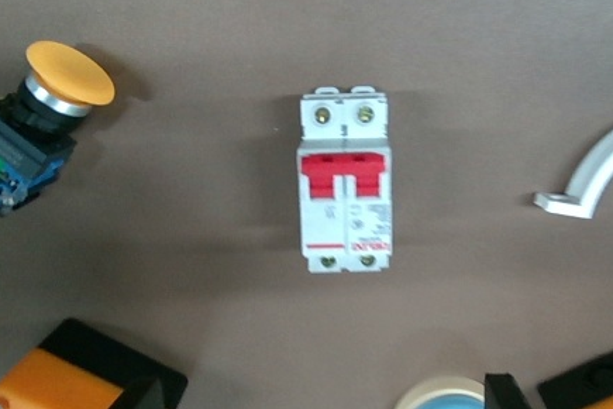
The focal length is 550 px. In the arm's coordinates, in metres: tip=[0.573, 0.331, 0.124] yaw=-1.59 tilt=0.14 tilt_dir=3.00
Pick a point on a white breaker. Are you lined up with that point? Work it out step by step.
White breaker: pixel (345, 153)
Spot straight below the gripper: (336, 274)
Offset right in the image ≈ 0.006 m
Offset up in the image ≈ 0.059 m
Image right, in the arm's axes = (cos(yaw), sin(yaw)) = (cos(-1.59), sin(-1.59)) = (-0.019, -1.000)
Image up, in the arm's axes = (-sin(yaw), cos(yaw)) = (1.000, -0.019)
Move = offset right · image right + offset up · image up = 0.006 · (-0.019, -1.000) + 0.059 · (1.000, -0.019) = (0.059, -0.007) m
Target = tip + move = (0.573, 0.331) + (0.059, -0.007) = (0.632, 0.324) m
Distance to move = √(0.059² + (-0.007)²) = 0.059 m
Lined up (within 0.02 m)? 0.059 ≥ 0.02, so no
